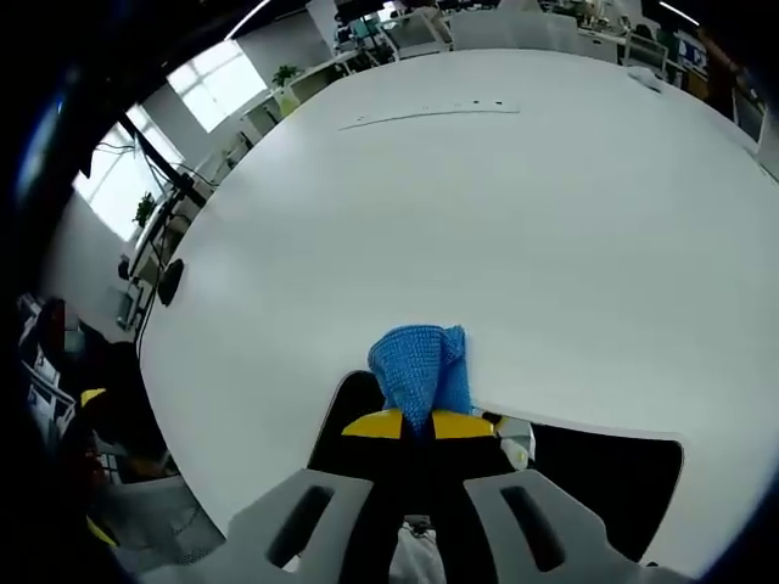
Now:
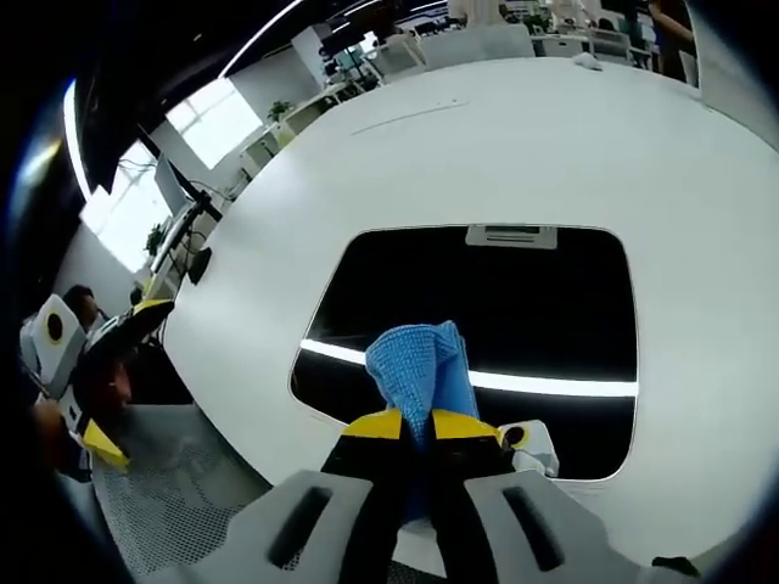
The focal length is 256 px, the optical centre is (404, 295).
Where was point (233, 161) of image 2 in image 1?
[232, 124]
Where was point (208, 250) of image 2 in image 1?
[180, 262]
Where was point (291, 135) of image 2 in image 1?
[294, 103]
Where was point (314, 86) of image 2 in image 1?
[325, 52]
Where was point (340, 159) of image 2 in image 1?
[332, 171]
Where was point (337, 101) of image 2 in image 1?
[347, 70]
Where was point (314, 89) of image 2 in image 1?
[324, 55]
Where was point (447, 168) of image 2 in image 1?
[495, 255]
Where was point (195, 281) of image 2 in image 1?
[166, 302]
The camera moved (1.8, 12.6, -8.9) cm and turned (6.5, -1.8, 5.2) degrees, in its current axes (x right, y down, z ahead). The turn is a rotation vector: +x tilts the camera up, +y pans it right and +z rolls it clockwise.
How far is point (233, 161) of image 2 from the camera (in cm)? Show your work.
Same point in image 1: (232, 124)
Lens distortion: too large to triangulate
Estimated depth ≈ 340.3 cm
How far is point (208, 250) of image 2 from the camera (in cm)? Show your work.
Same point in image 1: (180, 262)
Lens distortion: too large to triangulate
Estimated depth ≈ 47.5 cm
